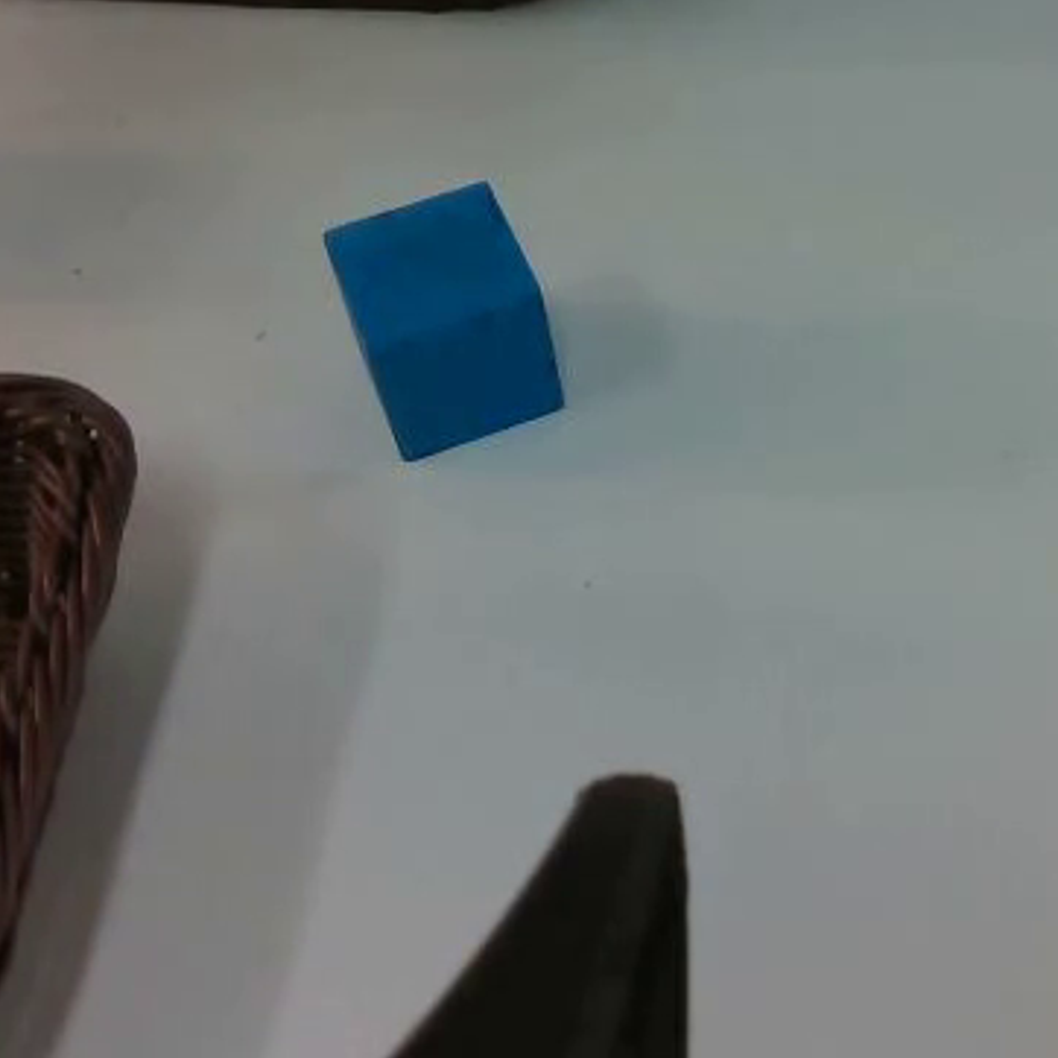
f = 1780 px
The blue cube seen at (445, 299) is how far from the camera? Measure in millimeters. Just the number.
477
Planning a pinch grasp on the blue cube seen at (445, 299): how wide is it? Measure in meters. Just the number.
0.05
